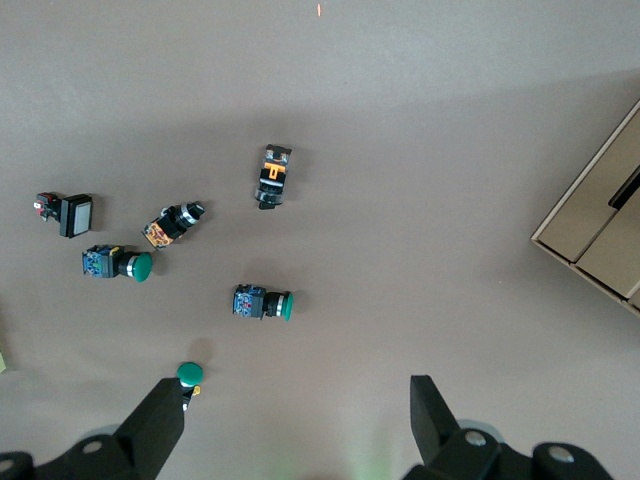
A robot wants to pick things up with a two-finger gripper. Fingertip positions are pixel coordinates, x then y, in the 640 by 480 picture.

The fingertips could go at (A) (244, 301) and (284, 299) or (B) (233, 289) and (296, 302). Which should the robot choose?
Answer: B

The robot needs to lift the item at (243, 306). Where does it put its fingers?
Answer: [[232, 294], [296, 305]]

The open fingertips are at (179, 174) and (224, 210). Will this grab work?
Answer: No

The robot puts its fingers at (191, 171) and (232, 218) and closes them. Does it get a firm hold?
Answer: No

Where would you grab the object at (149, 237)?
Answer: [[159, 202], [194, 236]]

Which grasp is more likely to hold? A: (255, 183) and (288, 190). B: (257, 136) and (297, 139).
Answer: A

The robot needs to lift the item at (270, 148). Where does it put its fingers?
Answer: [[253, 173], [293, 181]]

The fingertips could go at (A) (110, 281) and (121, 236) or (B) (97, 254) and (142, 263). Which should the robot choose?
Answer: A

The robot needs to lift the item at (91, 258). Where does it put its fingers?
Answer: [[119, 239], [122, 278]]

